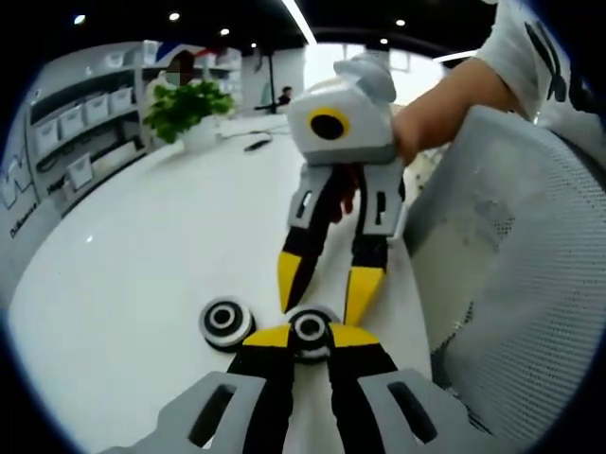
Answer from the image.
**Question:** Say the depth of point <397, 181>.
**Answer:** 134 millimetres

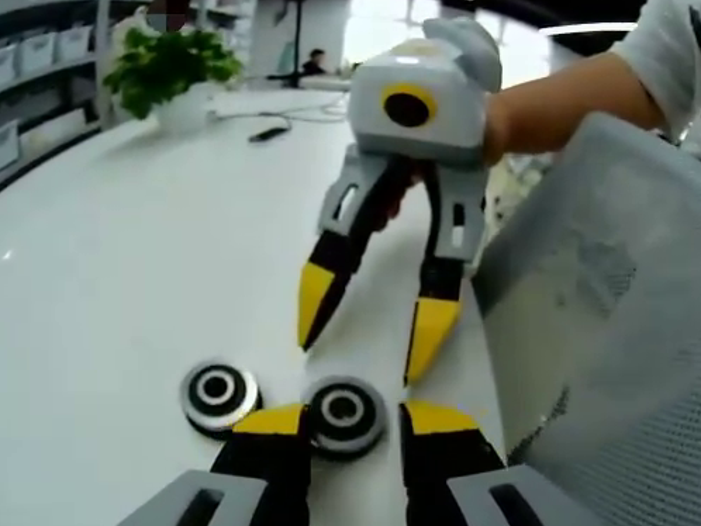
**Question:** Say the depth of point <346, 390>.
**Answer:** 140 millimetres

